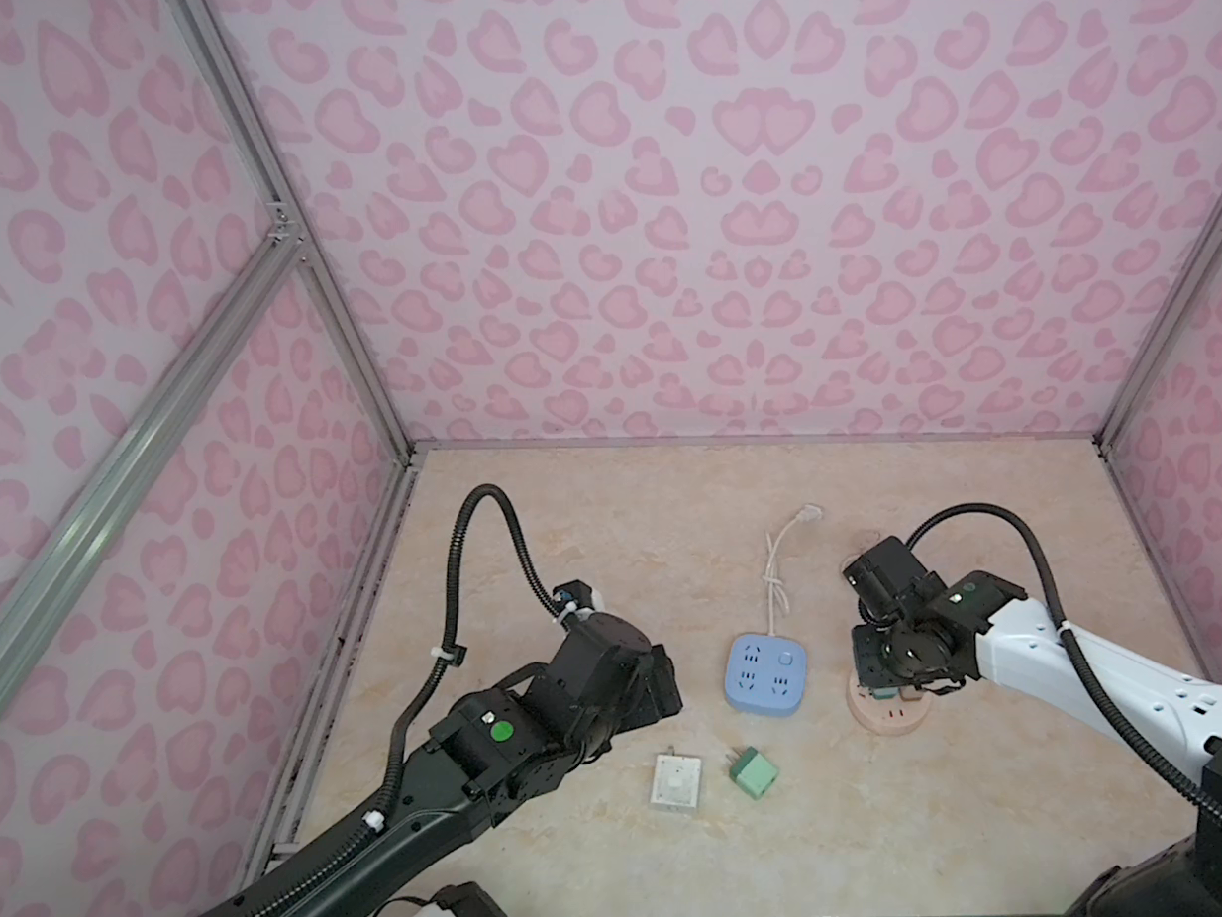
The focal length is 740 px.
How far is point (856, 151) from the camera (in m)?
0.915
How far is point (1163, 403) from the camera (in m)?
1.130
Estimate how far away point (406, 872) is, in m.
0.473
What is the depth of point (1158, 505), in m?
1.156
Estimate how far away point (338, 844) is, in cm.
45.9
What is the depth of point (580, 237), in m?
0.992
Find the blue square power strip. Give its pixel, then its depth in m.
(768, 673), 0.935 m
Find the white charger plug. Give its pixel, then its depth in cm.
(674, 776), 85.3 cm
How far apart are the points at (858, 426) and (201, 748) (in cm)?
100.3
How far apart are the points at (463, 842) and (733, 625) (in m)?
0.545
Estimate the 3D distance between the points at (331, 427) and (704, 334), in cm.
56.3
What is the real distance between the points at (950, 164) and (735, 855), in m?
0.868
